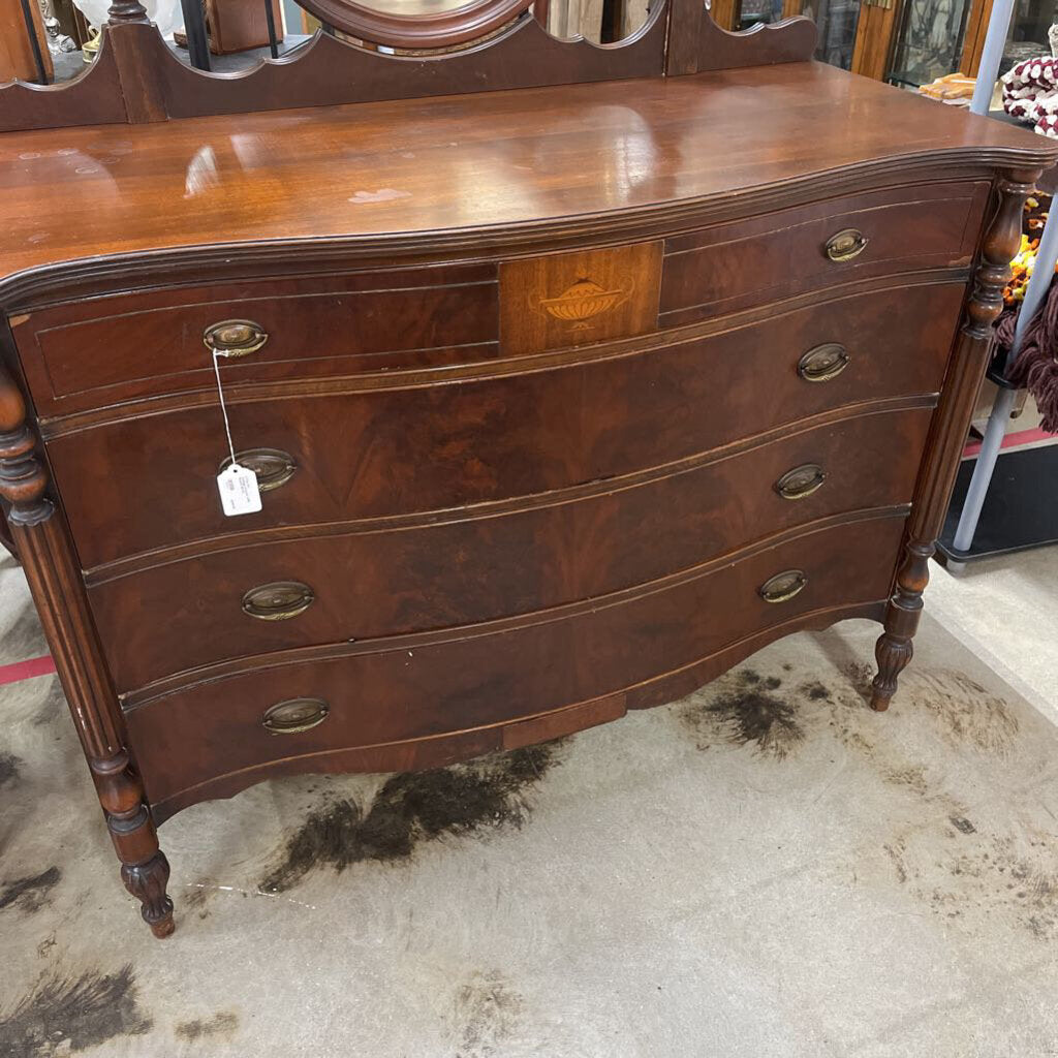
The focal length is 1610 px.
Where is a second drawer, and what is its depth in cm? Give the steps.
Pixel: (495, 554)
Edges: (101, 635), (921, 452)
Apparent size = √((921 - 101)² + (635 - 452)²) = 840 px
Real size ≈ 98.7 cm
Depth = focal length · real size / apparent size = 1610 · 98.7 / 840 = 189.2 cm
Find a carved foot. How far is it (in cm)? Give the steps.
Pixel: (135, 839)
Edges: (107, 758), (165, 936)
Apparent size = √((165 - 107)² + (936 - 758)²) = 187 px
Real size ≈ 22.0 cm
Depth = focal length · real size / apparent size = 1610 · 22.0 / 187 = 189.4 cm
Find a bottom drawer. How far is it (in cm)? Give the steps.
Pixel: (496, 662)
Edges: (136, 757), (893, 562)
Apparent size = √((893 - 136)² + (757 - 562)²) = 782 px
Real size ≈ 96.2 cm
Depth = focal length · real size / apparent size = 1610 · 96.2 / 782 = 198.1 cm
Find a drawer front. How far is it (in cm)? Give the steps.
Pixel: (492, 425)
Edges: (67, 507), (950, 342)
Apparent size = √((950 - 67)² + (507 - 342)²) = 898 px
Real size ≈ 100.2 cm
Depth = focal length · real size / apparent size = 1610 · 100.2 / 898 = 179.6 cm
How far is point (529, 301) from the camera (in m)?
1.712
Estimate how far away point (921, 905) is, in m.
2.067
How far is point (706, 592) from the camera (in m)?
2.064
